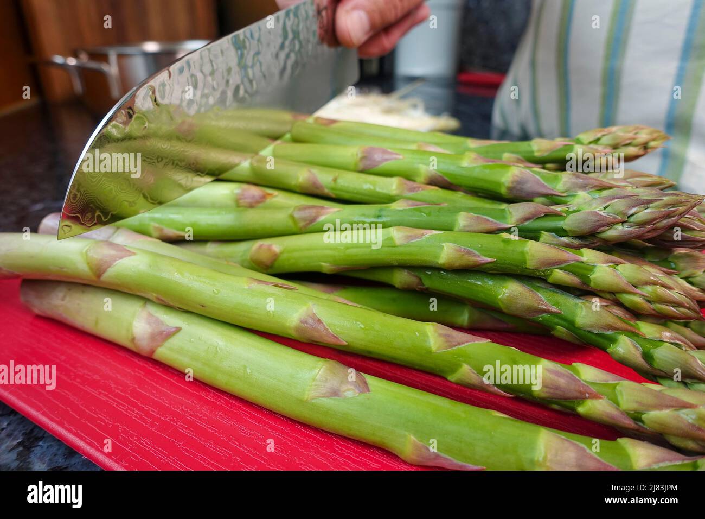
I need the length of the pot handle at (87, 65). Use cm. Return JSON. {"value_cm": 9.6}
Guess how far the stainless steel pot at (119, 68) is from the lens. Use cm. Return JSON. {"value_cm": 75.4}
